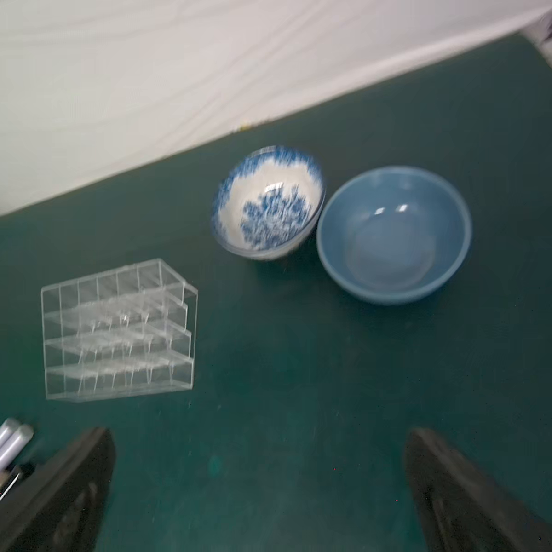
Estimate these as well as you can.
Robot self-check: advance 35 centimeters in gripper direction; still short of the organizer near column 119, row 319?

no

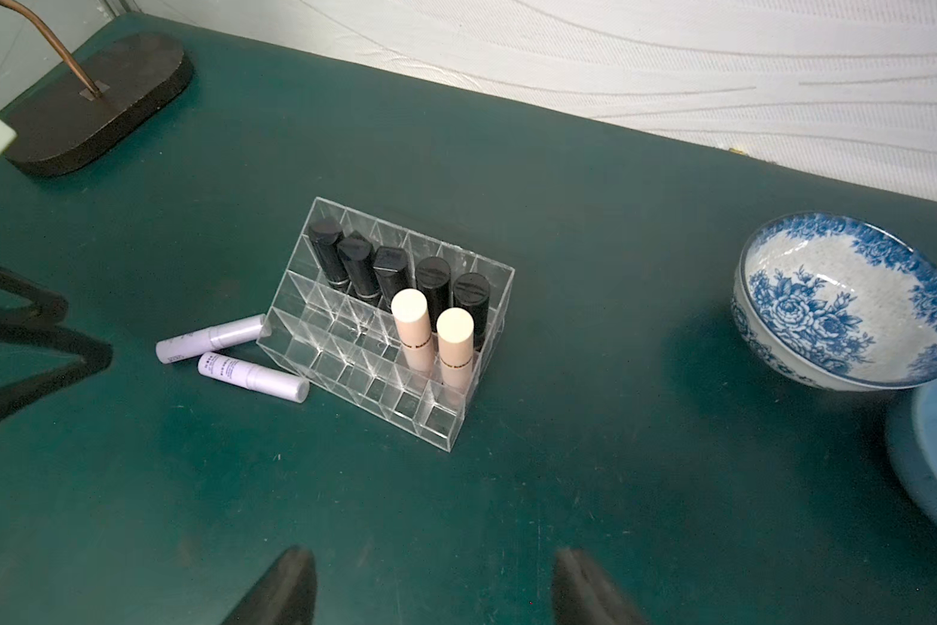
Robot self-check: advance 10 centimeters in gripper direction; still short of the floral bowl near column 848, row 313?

yes

